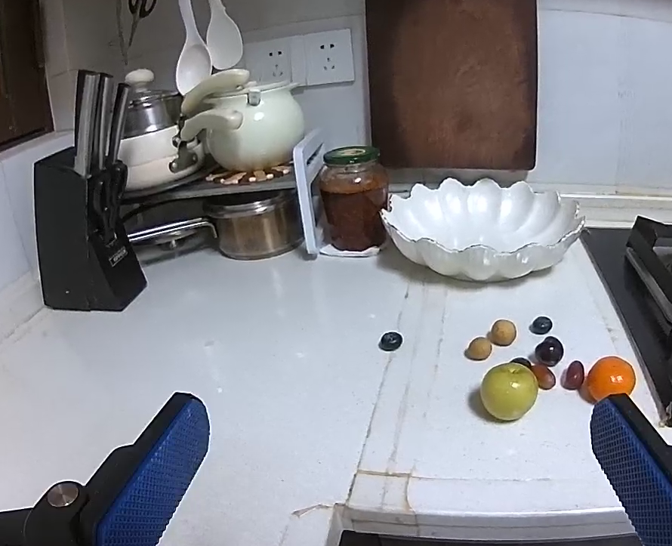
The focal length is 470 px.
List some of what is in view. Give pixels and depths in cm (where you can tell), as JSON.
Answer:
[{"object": "green apple", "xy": [510, 390], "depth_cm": 33.7}, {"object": "knife block", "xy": [83, 235], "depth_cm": 55.7}, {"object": "white scalloped bowl", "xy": [484, 235]}, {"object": "orange", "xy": [611, 377], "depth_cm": 33.3}]

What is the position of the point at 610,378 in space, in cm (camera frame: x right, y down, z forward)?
(22.7, 9.1, 33.3)

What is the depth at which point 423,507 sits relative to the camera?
0.964ft

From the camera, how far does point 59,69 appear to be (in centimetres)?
66.4

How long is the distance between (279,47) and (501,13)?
0.368 metres

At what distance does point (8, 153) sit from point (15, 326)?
0.269 m

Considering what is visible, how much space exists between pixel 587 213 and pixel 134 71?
792 mm

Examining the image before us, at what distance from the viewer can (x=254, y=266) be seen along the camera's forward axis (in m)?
0.693

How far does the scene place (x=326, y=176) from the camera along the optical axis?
66.0 cm

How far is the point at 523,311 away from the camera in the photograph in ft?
1.629

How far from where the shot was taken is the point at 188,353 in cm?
50.6

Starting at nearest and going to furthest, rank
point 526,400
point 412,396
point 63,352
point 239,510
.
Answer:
point 239,510, point 526,400, point 412,396, point 63,352

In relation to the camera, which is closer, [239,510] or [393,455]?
[239,510]

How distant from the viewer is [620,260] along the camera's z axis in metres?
0.558

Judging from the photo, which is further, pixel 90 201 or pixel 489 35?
pixel 489 35

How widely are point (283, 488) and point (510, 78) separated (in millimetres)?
626

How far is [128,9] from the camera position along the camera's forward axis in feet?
2.147

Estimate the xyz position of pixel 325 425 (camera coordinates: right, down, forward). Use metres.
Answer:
(-0.011, 0.131, 0.385)
